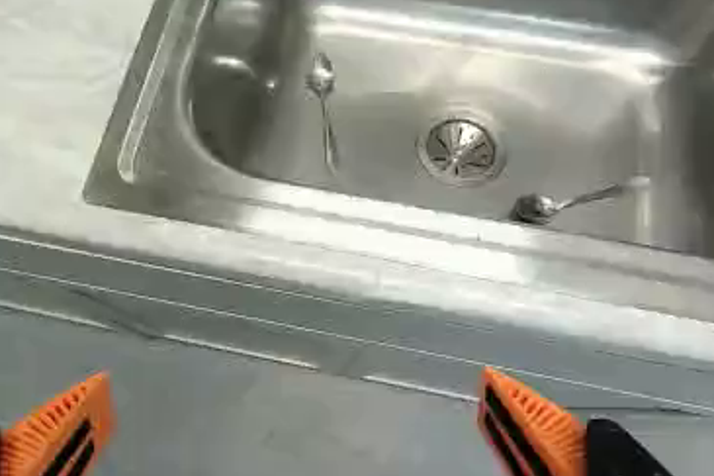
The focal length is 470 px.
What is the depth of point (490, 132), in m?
0.595
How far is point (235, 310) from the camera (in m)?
0.443
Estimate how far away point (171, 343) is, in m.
1.211
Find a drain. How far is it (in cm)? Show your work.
Position in the image: (458, 149)
Opposite edges: (420, 162), (496, 143)
Size in the image = sqrt((496 - 420)^2 + (162 - 143)^2) = 78 px
Real size: about 10.1 cm
Depth = focal length * real size / size in the image = 470 * 10.1 / 78 = 60.9 cm
